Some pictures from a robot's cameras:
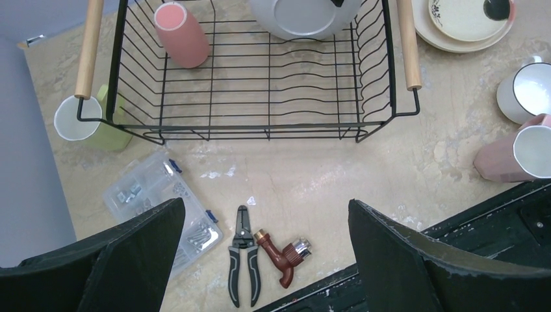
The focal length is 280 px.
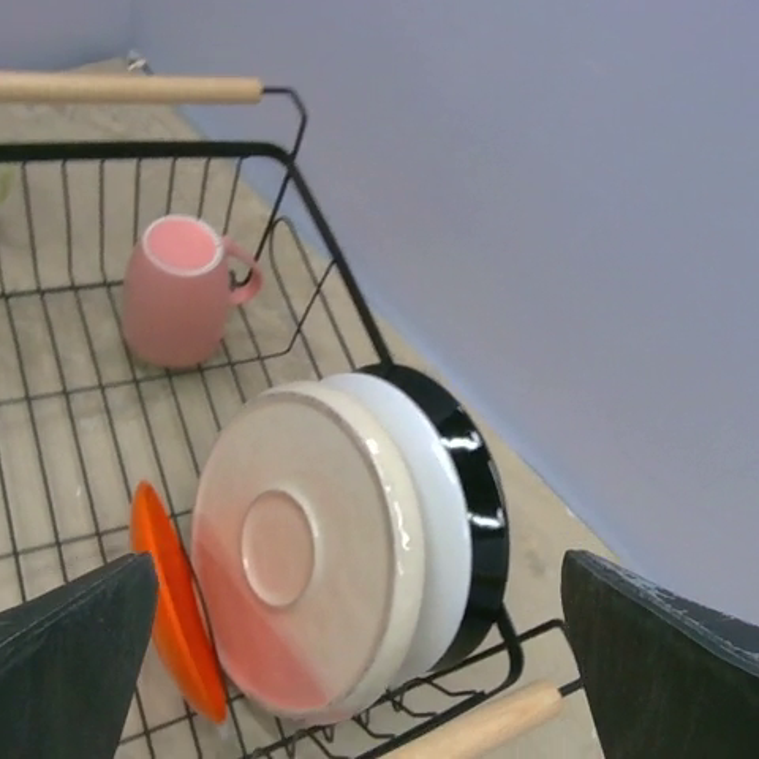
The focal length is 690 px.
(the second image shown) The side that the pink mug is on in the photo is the left.
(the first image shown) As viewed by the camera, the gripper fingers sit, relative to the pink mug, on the right.
